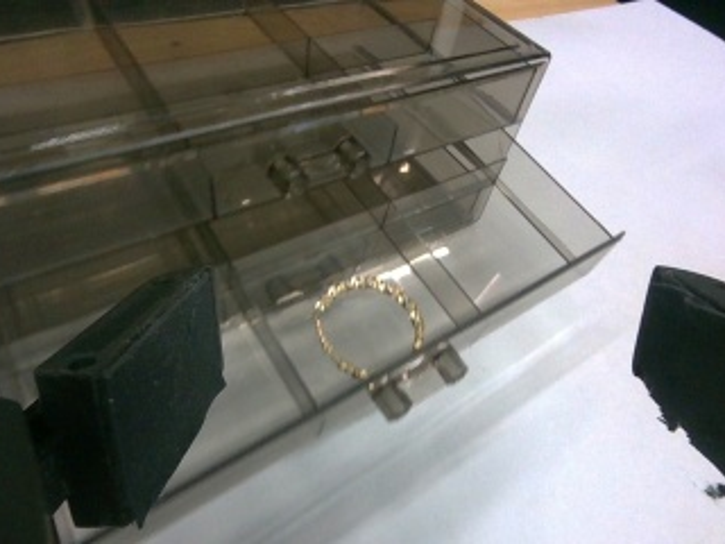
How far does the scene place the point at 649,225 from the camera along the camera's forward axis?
0.310 metres

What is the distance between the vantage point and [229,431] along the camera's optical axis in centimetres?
19.5

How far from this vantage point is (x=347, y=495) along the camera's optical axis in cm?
18.7

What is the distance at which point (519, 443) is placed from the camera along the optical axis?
208 millimetres

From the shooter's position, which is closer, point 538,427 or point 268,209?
point 268,209

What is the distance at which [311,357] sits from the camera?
219 millimetres

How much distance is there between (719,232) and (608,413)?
7.15 inches

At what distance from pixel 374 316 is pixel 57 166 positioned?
0.482 feet

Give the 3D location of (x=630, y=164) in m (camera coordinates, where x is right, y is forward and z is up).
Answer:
(0.197, 0.351, 0.079)

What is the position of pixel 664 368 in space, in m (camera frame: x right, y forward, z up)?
(0.052, 0.081, -0.016)

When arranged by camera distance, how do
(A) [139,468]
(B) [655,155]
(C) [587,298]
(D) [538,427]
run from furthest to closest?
(B) [655,155], (C) [587,298], (D) [538,427], (A) [139,468]

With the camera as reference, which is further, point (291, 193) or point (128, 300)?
point (291, 193)

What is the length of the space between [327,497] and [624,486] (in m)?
0.125

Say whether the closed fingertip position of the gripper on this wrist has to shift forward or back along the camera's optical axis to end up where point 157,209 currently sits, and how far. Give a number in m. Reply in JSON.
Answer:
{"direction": "forward", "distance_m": 0.037}

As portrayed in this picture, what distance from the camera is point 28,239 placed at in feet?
0.438

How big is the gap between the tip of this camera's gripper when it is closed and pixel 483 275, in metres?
0.159

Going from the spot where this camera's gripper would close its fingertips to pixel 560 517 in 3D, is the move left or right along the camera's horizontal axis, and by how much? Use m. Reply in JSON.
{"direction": "right", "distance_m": 0.064}

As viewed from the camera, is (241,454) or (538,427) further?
(538,427)

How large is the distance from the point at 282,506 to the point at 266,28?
21.8 cm

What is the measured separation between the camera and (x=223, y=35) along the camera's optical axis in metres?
0.247

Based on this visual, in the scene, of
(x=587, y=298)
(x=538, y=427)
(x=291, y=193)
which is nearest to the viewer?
(x=291, y=193)

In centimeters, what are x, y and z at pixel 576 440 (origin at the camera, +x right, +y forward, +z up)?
(9.4, 21.2, -7.4)

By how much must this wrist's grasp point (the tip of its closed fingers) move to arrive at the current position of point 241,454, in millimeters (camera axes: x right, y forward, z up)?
(-49, 29, -45)

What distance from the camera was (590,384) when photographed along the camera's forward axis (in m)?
0.230

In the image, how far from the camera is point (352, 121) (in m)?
0.169

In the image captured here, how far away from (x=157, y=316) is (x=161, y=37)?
21.6 centimetres

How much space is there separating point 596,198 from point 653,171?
69mm
